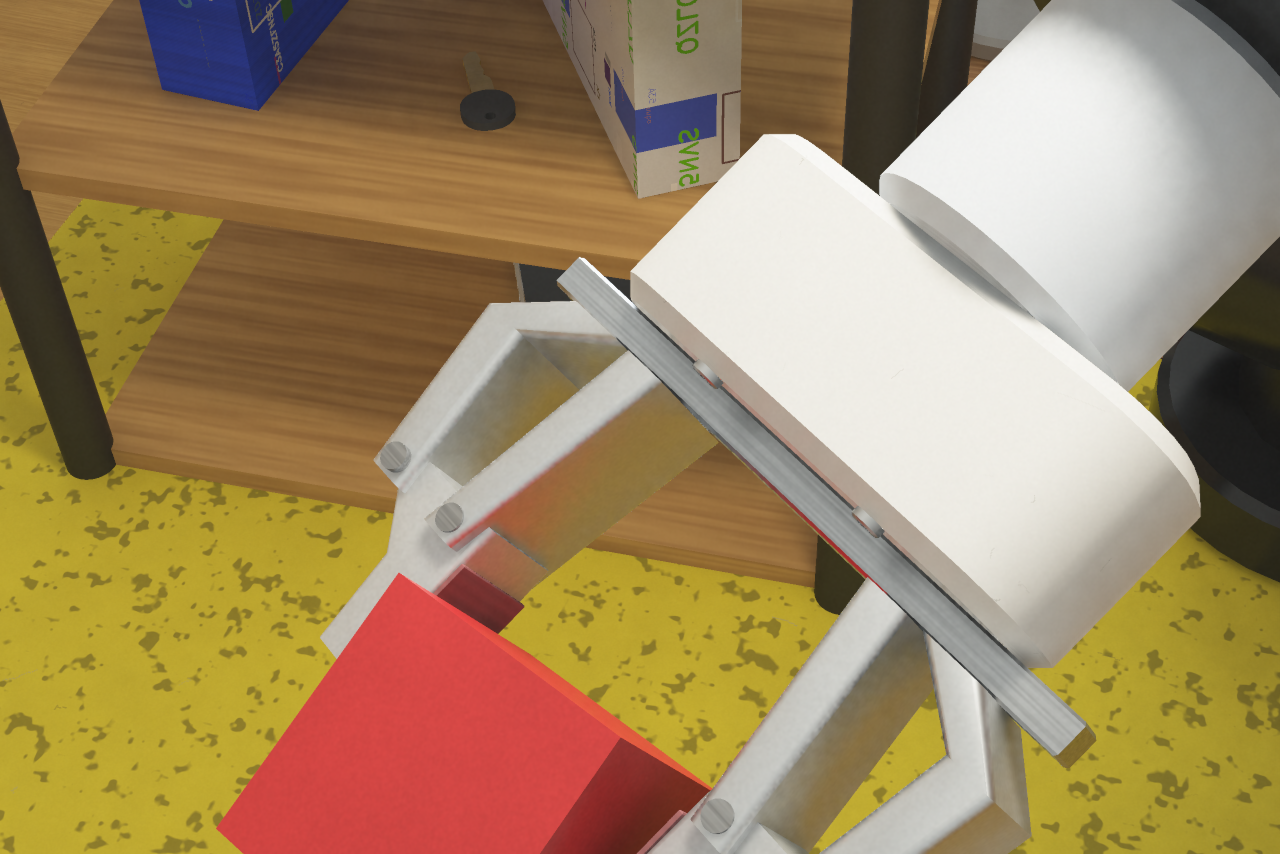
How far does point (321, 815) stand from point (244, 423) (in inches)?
20.55

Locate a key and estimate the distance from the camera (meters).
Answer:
(484, 99), 0.668 meters

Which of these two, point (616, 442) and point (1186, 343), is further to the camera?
point (1186, 343)

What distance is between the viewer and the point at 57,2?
230.8 cm

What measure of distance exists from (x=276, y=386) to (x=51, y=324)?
106 millimetres

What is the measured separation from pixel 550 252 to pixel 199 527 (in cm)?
21.0

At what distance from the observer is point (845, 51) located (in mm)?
687

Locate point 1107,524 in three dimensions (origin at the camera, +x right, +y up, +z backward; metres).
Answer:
(0.060, -0.012, -0.243)

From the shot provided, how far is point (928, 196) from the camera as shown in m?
0.258

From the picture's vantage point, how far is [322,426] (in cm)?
76.2

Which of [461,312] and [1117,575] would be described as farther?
[461,312]

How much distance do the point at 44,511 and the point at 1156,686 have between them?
0.428 m

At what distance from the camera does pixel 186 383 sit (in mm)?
781

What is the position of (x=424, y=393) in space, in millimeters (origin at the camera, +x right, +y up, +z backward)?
(-33, 5, -290)

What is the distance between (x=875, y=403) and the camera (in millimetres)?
255

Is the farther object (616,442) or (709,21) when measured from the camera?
(709,21)

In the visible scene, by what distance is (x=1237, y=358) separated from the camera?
2.425 feet

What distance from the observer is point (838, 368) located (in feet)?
0.849
